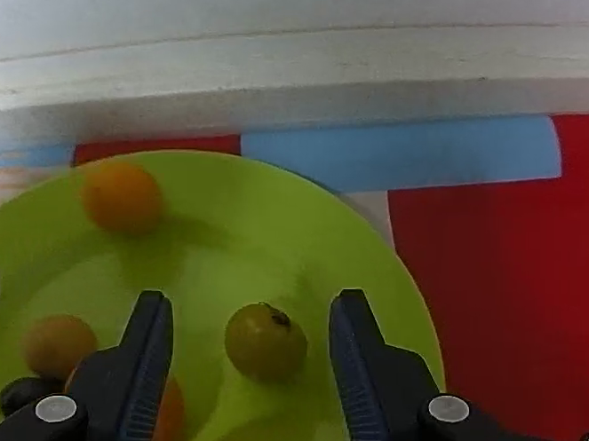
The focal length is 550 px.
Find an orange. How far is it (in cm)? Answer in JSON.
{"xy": [121, 197], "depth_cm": 23.0}
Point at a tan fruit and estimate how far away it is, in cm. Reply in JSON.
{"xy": [58, 344], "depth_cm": 18.2}
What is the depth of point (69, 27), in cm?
24.5
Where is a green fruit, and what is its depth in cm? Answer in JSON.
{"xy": [266, 338], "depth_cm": 17.5}
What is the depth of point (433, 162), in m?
0.247
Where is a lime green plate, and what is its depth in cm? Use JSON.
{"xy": [357, 256], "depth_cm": 20.7}
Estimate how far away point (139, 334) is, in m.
0.100
